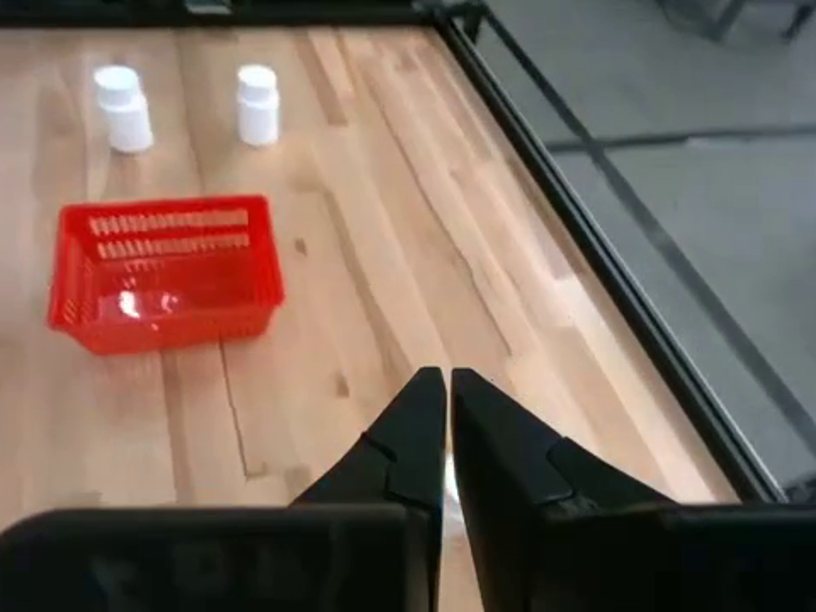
Return the name of the smaller real object: the basket at 165,283 or the bottle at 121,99. Answer: bottle
Tell me: right or left, which way does the bottle have to move to be centred across the width of the photo? Answer: right
With the wrist camera held in place, toward which side should the basket at 165,283 be moved to centre it horizontally in the image? Answer: right
In the photo, compared with the basket at 165,283, is the bottle down or up? Answer: up
